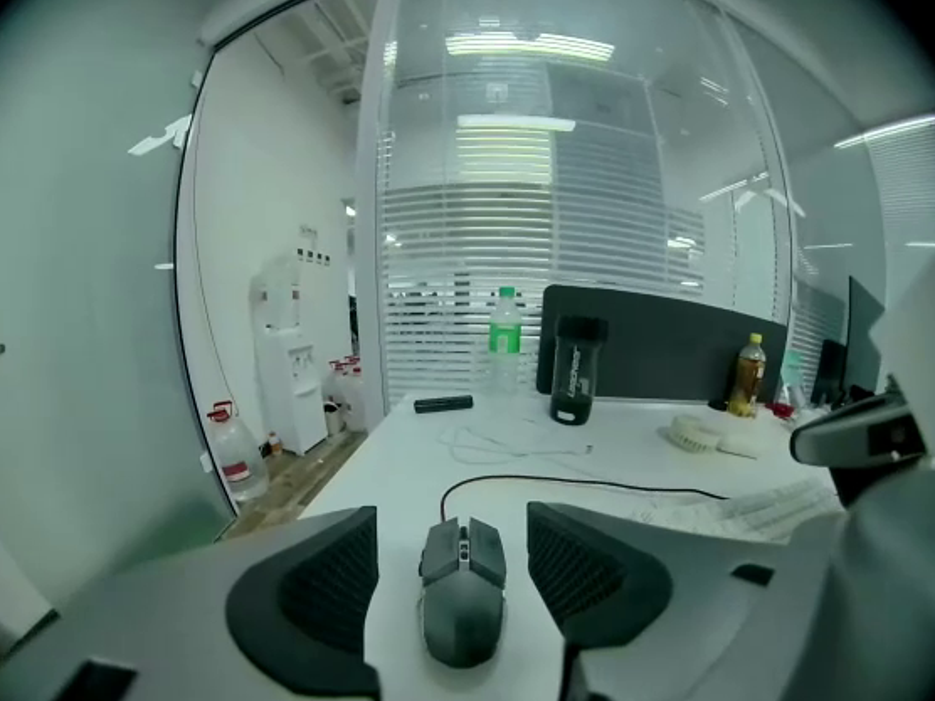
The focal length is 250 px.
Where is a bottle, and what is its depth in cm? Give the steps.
Position in the image: (505, 328)
Edge pixels: (504, 286), (504, 395)
Apparent span = 395 - 286 = 109 px
Actual span ≈ 21.6 cm
Depth = focal length * actual span / apparent span = 250 * 21.6 / 109 = 49.5 cm
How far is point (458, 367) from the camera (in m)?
0.606
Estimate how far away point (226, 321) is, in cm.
116.1
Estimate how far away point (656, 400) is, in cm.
52.0
